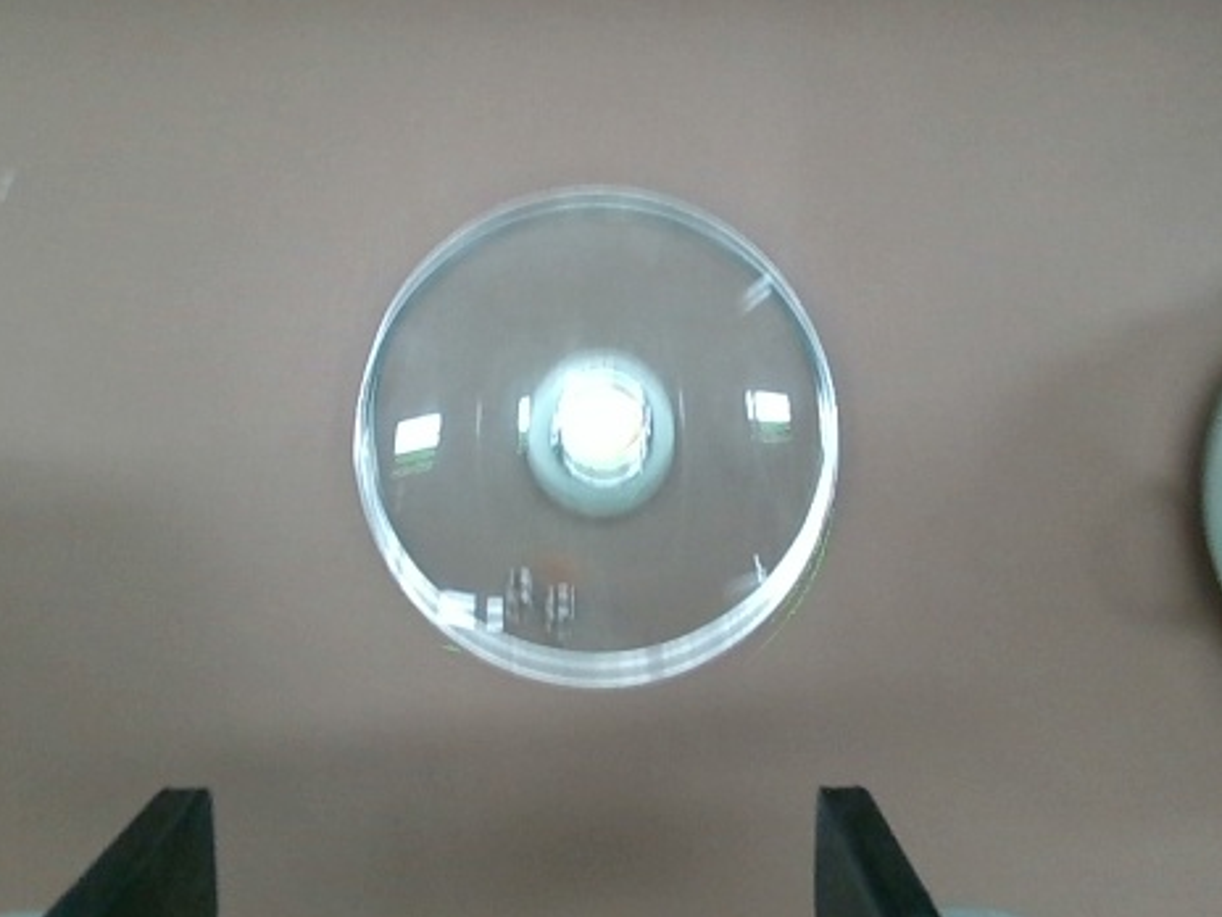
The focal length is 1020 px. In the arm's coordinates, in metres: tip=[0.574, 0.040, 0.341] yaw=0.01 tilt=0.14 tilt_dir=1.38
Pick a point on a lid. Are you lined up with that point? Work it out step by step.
Lid: pixel (596, 433)
Going straight down, the gripper lands at: (545, 582)
Gap right in the picture: about 0.026 m
Gap up in the picture: about 0.074 m
Picture right, in the arm's axes = (cos(yaw), sin(yaw)) = (cos(0.01), sin(0.01)) = (1.000, 0.010)
Picture up, in the arm's axes = (-sin(yaw), cos(yaw)) = (-0.010, 1.000)
Move = gap right * picture right + gap up * picture up = 0.026 * (1.000, 0.010) + 0.074 * (-0.010, 1.000) = (0.025, 0.074) m
Target = tip + move = (0.574, 0.040) + (0.025, 0.074) = (0.599, 0.114) m
Distance to move = sqrt(0.025^2 + 0.074^2) = 0.078 m
Lined up (within 0.02 m)? 0.078 >= 0.02, so no
